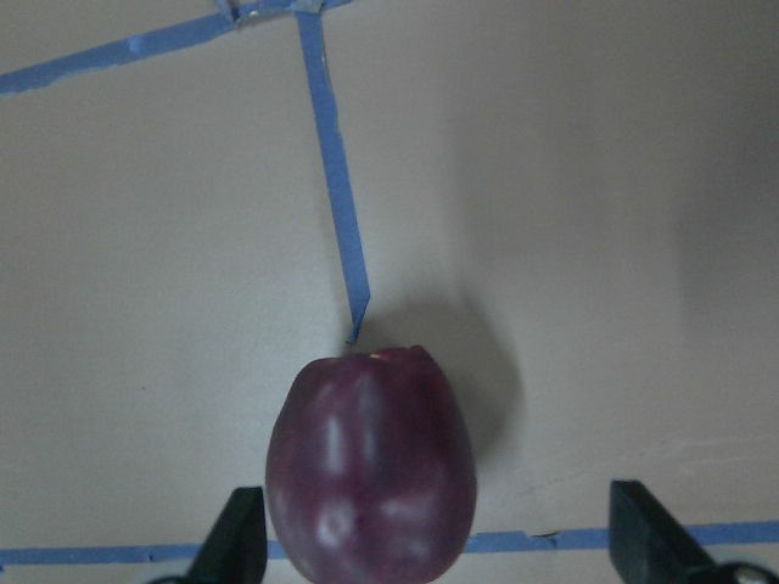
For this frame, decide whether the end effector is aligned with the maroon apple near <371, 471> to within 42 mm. yes
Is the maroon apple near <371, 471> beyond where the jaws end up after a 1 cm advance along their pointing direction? yes
